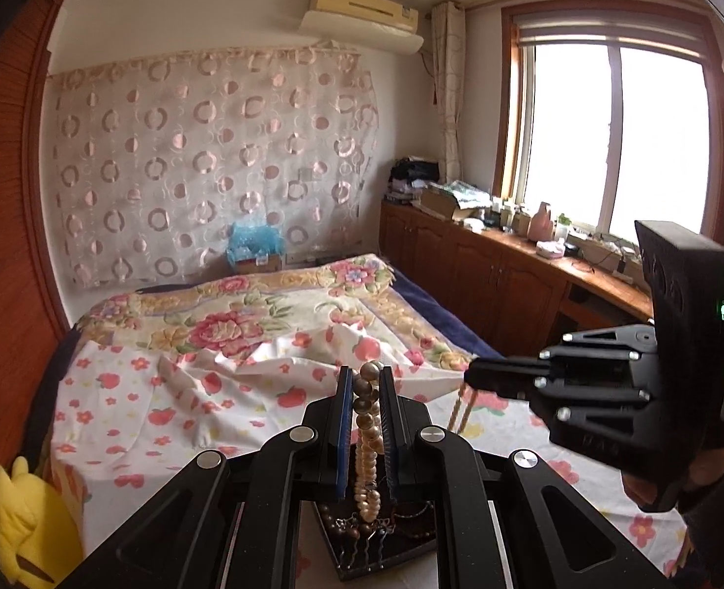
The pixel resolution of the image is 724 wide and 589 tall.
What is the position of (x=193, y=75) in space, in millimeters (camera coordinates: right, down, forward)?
(-1013, -1311, 1241)

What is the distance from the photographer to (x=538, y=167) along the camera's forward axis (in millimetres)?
1586

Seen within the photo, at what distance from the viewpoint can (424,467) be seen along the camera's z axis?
67 mm

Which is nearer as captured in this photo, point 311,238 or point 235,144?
point 235,144

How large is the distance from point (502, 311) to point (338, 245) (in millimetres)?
1247

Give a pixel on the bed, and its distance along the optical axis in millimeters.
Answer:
(170, 408), 617 millimeters

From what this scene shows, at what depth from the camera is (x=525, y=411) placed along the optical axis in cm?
38.4

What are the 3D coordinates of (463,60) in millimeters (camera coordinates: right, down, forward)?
(725, -1704, 1612)

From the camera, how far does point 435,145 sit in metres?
2.050

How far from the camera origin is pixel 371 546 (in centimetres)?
20.1

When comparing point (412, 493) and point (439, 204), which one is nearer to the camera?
point (412, 493)

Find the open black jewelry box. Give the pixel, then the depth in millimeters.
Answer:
(357,553), 191 millimeters

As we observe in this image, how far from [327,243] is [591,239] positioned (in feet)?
5.662

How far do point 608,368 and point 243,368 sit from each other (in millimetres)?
819

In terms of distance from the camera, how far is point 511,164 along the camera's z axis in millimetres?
1692

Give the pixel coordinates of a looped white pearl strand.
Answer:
(367, 452)

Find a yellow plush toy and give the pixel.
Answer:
(27, 521)

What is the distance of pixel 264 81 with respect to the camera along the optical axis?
4.828ft

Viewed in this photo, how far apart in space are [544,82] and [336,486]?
2240 millimetres

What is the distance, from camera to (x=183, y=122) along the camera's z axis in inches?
53.36

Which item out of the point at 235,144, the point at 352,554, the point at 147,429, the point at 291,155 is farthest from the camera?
the point at 291,155
